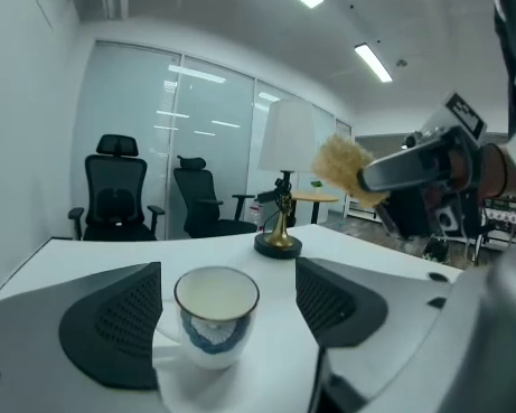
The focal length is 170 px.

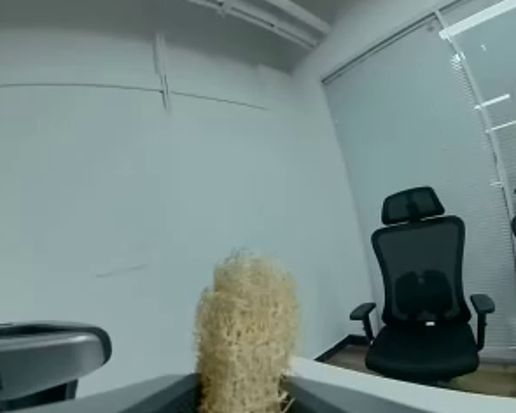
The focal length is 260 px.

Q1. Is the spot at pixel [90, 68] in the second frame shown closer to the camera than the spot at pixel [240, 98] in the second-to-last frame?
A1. Yes.

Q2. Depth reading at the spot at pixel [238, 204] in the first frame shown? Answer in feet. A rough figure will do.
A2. 6 ft.

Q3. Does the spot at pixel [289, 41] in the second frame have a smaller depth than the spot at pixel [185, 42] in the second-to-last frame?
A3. No.

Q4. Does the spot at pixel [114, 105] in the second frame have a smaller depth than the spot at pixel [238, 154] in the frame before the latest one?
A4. Yes.

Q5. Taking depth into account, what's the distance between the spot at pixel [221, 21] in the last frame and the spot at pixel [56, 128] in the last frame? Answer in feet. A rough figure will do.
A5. 6 ft.

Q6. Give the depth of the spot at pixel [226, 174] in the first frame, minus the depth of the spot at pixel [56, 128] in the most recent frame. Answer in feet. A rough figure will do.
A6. 3 ft.

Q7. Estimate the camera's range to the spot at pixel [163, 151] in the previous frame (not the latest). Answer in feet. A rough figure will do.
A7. 5 ft.

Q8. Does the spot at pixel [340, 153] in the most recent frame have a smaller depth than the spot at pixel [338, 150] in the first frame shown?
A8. No.

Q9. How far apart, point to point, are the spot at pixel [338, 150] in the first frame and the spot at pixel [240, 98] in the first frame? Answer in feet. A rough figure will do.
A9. 8 ft.

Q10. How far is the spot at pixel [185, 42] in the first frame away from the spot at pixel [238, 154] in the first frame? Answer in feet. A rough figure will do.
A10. 6 ft.

